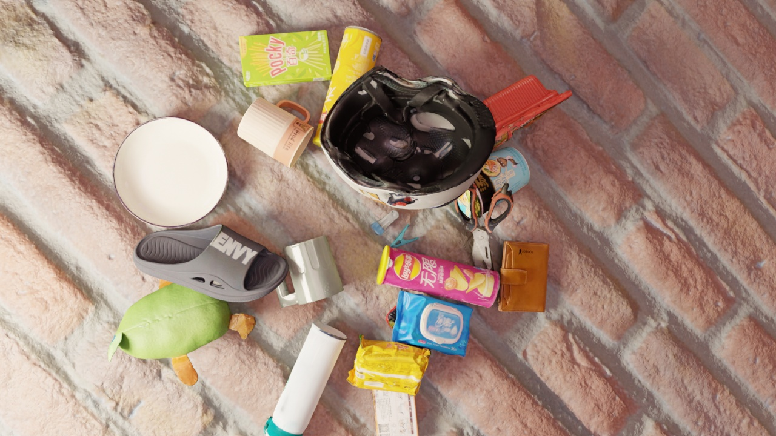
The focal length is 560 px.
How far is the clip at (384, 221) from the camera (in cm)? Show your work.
Edge pixels: (374, 231), (398, 212)
Real size parallel to the image plane ≈ 5.6 cm
Apparent size = sqrt((398 - 374)^2 + (231 - 212)^2) = 31 px
Depth = focal length * real size / apparent size = 560 * 5.6 / 31 = 101.2 cm
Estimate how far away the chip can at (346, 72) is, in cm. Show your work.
Edge pixels: (354, 26), (319, 146)
Real size parallel to the image plane ≈ 22.2 cm
Apparent size = sqrt((354 - 319)^2 + (146 - 26)^2) = 125 px
Depth = focal length * real size / apparent size = 560 * 22.2 / 125 = 99.5 cm
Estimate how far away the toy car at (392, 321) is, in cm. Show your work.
Edge pixels: (392, 307), (427, 353)
Real size parallel to the image plane ≈ 10.6 cm
Apparent size = sqrt((427 - 392)^2 + (353 - 307)^2) = 58 px
Depth = focal length * real size / apparent size = 560 * 10.6 / 58 = 102.3 cm
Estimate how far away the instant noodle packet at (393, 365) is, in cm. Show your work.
Edge pixels: (354, 360), (424, 374)
Real size parallel to the image plane ≈ 12.3 cm
Apparent size = sqrt((424 - 354)^2 + (374 - 360)^2) = 71 px
Depth = focal length * real size / apparent size = 560 * 12.3 / 71 = 97.0 cm
